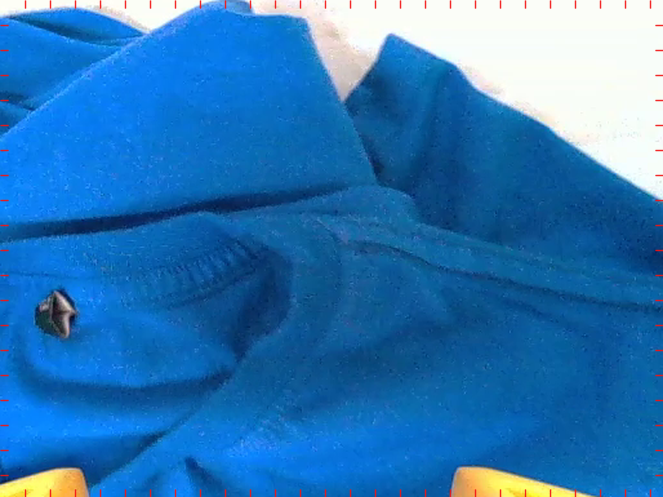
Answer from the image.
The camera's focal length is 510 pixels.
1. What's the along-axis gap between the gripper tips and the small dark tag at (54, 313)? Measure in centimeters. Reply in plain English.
Ignoring sideways offset, the small dark tag at (54, 313) is ahead of the fingertips along the gripper's pointing direction by 8.8 cm.
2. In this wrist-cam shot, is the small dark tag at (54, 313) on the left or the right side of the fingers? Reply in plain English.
In the photo, the small dark tag at (54, 313) is found to the left of the gripper.
